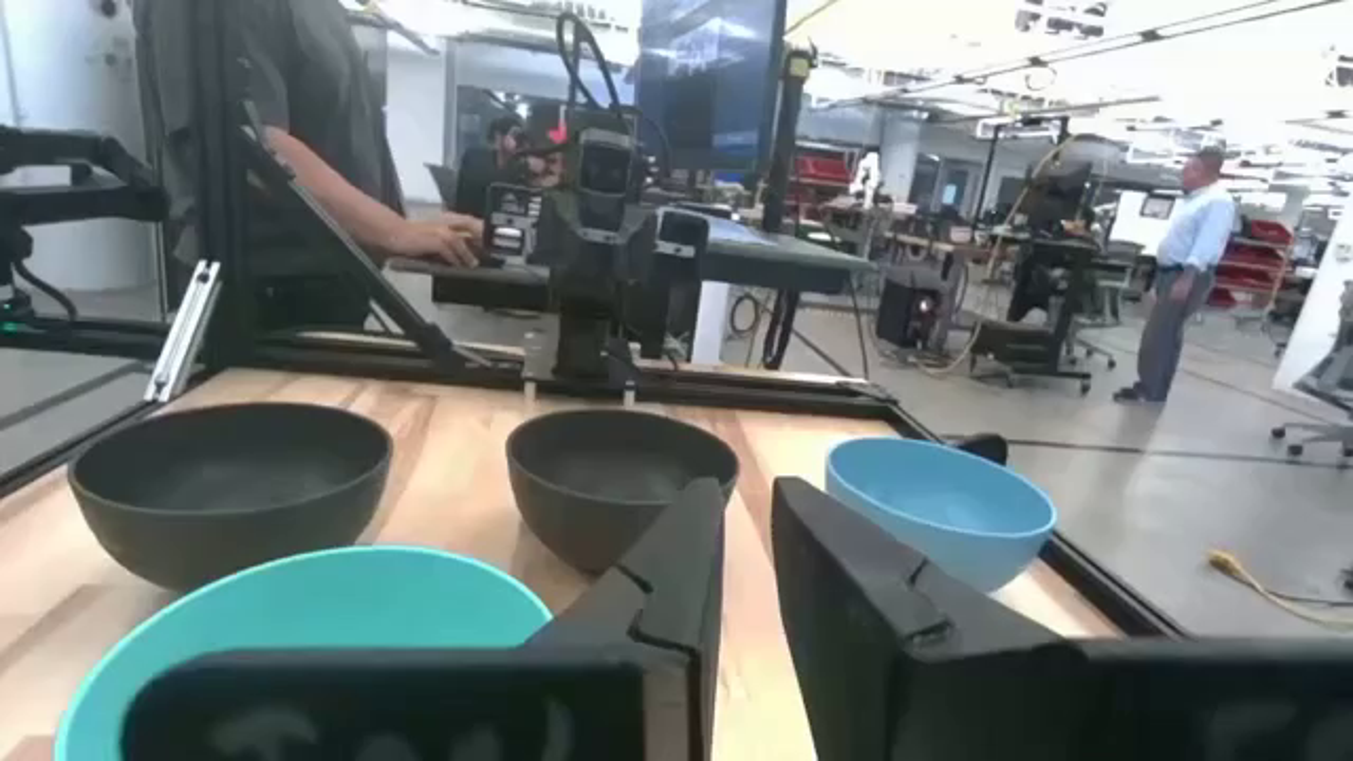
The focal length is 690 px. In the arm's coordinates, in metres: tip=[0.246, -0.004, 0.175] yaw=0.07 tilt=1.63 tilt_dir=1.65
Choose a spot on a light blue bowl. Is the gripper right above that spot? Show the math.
Light blue bowl: at (965, 510)
Going straight down, the gripper lands: below the image
Error right in the image: about 0.229 m
Error up in the image: about 0.357 m
Image right, in the arm's axes = (cos(yaw), sin(yaw)) = (cos(0.07), sin(0.07)) = (0.998, 0.070)
Image up, in the arm's axes = (-sin(yaw), cos(yaw)) = (-0.070, 0.998)
Move = error right * image right + error up * image up = 0.229 * (0.998, 0.070) + 0.357 * (-0.070, 0.998) = (0.204, 0.372) m
Target = tip + move = (0.246, -0.004) + (0.204, 0.372) = (0.450, 0.368) m
Length of the move = sqrt(0.204^2 + 0.372^2) = 0.424 m
Lined up (within 0.02 m)? 0.424 >= 0.02, so no
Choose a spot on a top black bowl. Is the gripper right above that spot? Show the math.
Top black bowl: at (218, 487)
Going straight down, the gripper lands: below the image
Error right in the image: about -0.261 m
Error up in the image: about 0.273 m
Image right, in the arm's axes = (cos(yaw), sin(yaw)) = (cos(0.07), sin(0.07)) = (0.998, 0.070)
Image up, in the arm's axes = (-sin(yaw), cos(yaw)) = (-0.070, 0.998)
Move = error right * image right + error up * image up = -0.261 * (0.998, 0.070) + 0.273 * (-0.070, 0.998) = (-0.280, 0.254) m
Target = tip + move = (0.246, -0.004) + (-0.280, 0.254) = (-0.034, 0.250) m
Length of the move = sqrt((-0.280)^2 + 0.254^2) = 0.378 m
Lined up (within 0.02 m)? 0.378 >= 0.02, so no
